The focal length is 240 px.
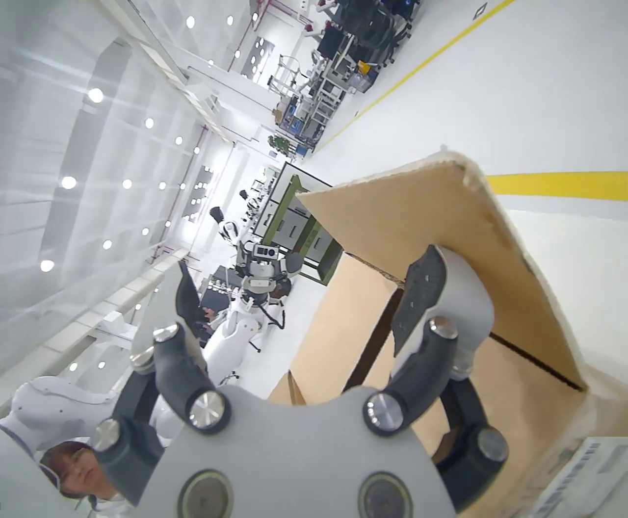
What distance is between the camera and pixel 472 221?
73 mm

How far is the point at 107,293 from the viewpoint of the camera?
5745 mm

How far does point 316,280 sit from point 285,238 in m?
0.469

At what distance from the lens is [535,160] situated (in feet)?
3.037

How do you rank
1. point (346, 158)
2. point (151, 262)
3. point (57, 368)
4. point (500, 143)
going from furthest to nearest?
point (151, 262) → point (57, 368) → point (346, 158) → point (500, 143)

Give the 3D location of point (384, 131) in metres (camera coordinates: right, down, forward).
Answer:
(0.917, -1.354, 2.578)

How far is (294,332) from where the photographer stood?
2568 mm

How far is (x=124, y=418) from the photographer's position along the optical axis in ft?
0.206

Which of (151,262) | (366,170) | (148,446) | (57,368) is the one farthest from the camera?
(151,262)

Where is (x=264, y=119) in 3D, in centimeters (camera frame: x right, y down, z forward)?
(-99.0, -328.9, 579.0)

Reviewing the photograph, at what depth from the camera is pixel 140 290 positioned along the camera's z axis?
6.011 m

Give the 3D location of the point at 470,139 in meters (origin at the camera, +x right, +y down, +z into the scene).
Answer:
(1.017, -0.674, 1.333)

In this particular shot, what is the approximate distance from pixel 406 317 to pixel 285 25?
7574 mm

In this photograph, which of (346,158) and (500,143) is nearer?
(500,143)

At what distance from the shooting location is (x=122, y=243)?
5626 mm

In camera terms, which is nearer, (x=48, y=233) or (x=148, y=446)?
(x=148, y=446)

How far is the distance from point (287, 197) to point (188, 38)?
4.885 m

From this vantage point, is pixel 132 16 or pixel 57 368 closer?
pixel 132 16

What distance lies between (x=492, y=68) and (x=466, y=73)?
27.6cm

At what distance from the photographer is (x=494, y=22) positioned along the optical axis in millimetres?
1458

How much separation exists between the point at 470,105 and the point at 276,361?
9.567 ft

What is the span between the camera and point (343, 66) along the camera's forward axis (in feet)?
12.818

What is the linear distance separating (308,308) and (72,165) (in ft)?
15.364
